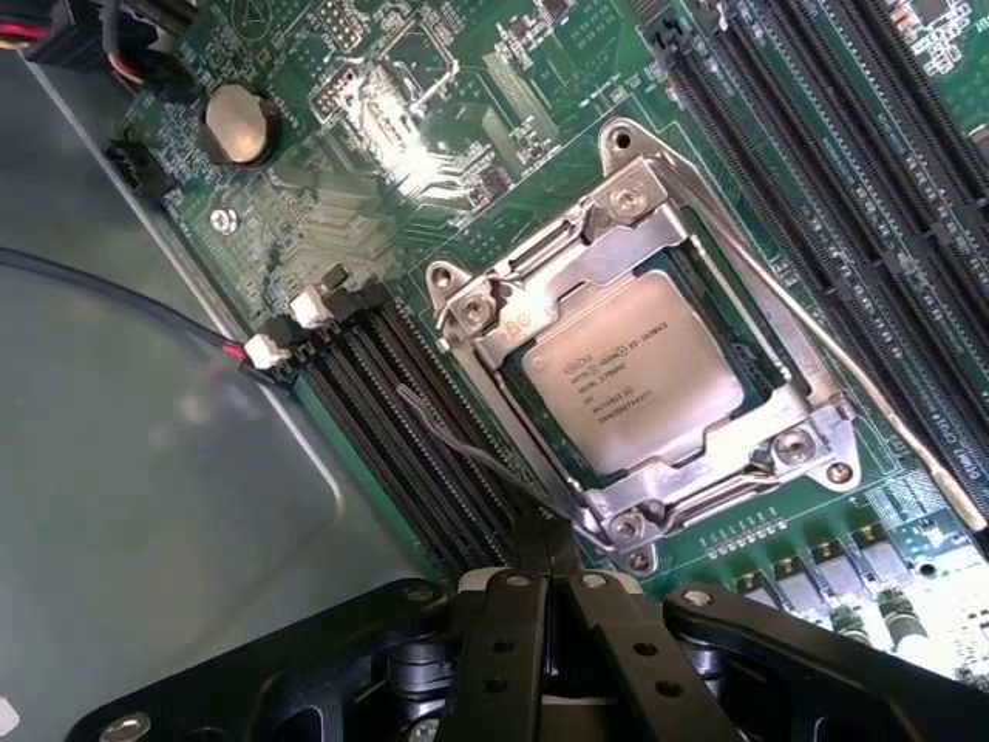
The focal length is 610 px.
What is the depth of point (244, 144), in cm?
16.6
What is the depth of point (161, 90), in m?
0.161
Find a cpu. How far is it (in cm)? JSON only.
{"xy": [637, 371], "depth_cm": 14.7}
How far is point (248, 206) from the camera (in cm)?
17.7
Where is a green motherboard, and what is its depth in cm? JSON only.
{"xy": [357, 186], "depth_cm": 16.5}
